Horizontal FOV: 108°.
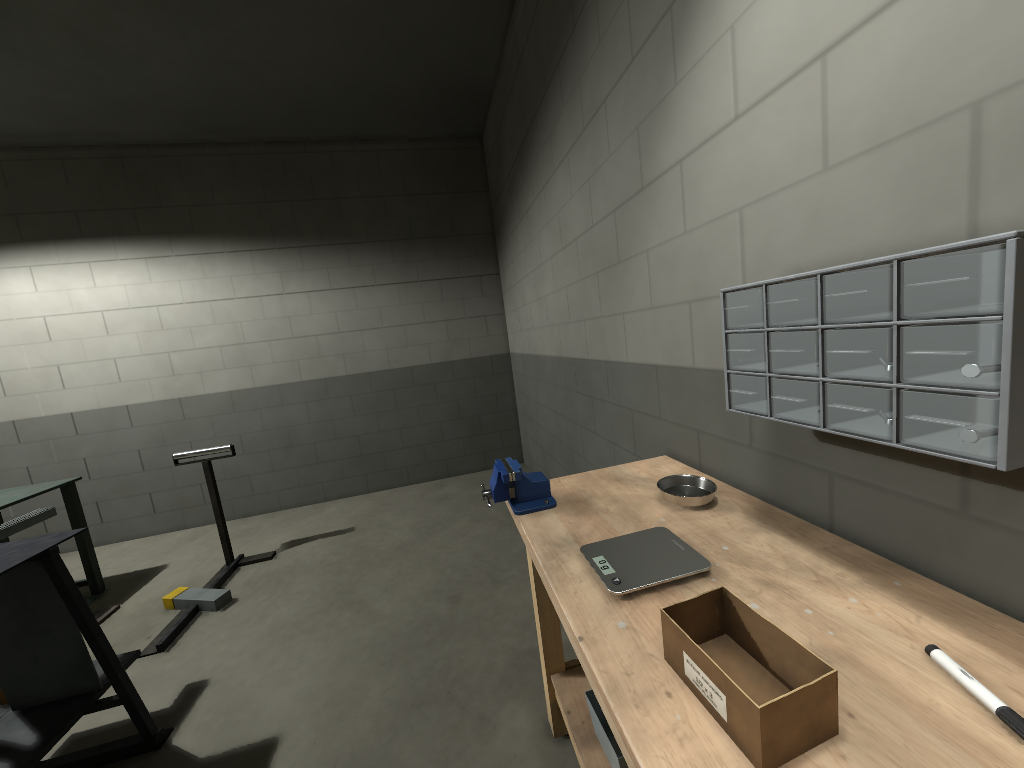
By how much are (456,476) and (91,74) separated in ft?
12.88

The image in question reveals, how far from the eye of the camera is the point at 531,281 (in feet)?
9.03

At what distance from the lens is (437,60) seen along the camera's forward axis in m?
2.60

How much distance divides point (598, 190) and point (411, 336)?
2.54 m

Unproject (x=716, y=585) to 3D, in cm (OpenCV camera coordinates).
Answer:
(38.2, 37.6, 69.3)

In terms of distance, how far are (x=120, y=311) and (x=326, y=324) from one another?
1.63m

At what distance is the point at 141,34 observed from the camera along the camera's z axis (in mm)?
2121

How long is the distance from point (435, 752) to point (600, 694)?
1184 mm

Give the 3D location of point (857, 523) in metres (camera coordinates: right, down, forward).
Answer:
(0.701, 0.283, 0.752)

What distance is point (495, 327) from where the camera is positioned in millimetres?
3857

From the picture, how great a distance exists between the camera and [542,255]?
2.42m

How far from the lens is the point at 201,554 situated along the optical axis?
9.588 ft

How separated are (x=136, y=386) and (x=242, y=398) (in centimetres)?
82.6

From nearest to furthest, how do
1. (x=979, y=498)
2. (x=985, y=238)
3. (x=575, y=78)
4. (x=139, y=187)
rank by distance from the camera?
(x=985, y=238) < (x=979, y=498) < (x=575, y=78) < (x=139, y=187)

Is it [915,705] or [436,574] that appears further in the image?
[436,574]

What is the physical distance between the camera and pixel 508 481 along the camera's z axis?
1050 millimetres

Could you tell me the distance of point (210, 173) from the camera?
321.1 centimetres

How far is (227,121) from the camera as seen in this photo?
2.95 meters

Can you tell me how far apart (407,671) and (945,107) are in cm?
226.4

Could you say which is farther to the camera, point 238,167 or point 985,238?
point 238,167

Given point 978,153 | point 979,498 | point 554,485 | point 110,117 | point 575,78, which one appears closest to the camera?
point 978,153

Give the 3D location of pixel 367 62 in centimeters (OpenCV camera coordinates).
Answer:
(-98.7, -219.7, 253.3)

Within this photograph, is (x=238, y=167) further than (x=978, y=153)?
Yes
